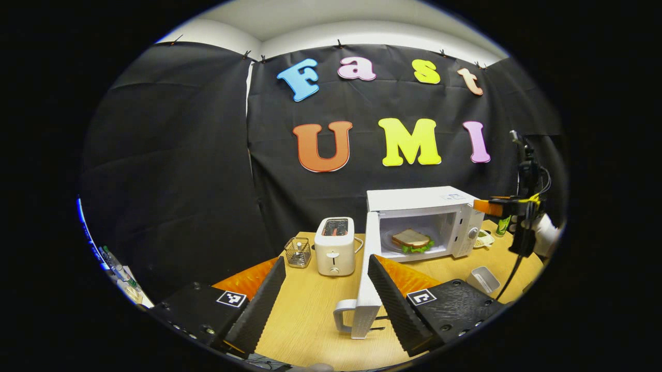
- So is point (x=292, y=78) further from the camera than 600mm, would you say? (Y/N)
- Y
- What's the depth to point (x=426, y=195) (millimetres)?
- 514mm, roughly.
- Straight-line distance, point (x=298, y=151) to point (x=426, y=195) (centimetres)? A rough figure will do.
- They're about 63cm apart.
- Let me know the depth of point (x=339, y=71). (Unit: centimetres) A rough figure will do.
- That's 72cm.
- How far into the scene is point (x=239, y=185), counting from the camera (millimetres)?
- Roughly 716mm from the viewpoint.
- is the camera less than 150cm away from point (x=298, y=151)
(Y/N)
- Y
